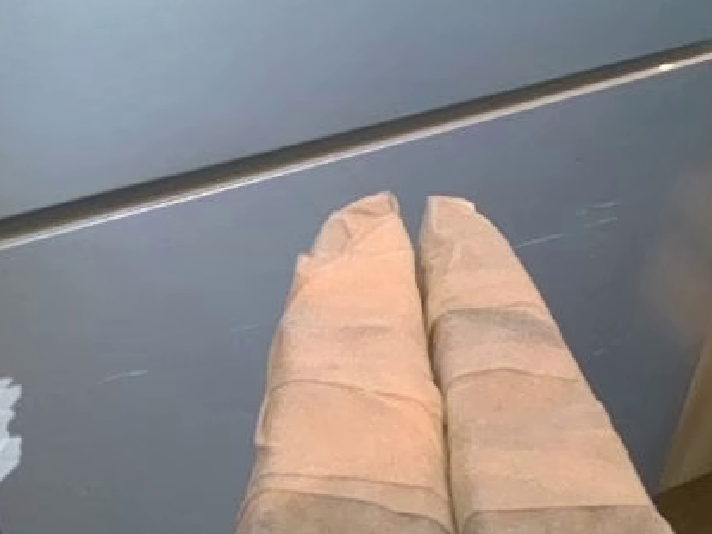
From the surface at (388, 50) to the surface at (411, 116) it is 6.4 cm.
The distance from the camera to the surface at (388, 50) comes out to 64.3 cm.
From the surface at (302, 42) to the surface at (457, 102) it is 12.2 cm.
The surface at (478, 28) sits 66.1 cm from the camera.
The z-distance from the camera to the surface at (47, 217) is 62.6 cm.
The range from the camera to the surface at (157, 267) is 66.8 cm.
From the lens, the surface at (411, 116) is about 69.8 cm away.
